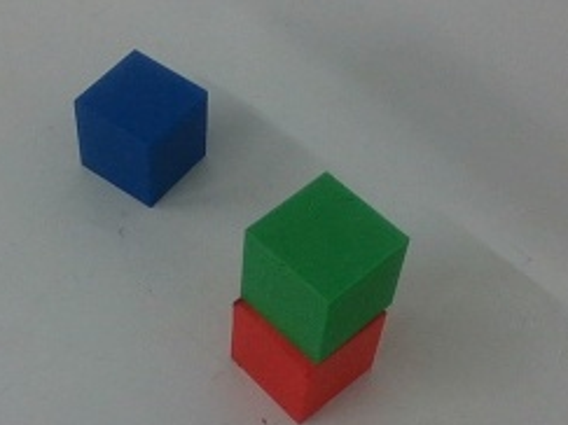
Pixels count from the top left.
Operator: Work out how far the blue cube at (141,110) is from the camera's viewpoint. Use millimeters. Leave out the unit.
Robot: 538
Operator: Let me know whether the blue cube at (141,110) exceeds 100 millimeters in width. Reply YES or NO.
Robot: NO.
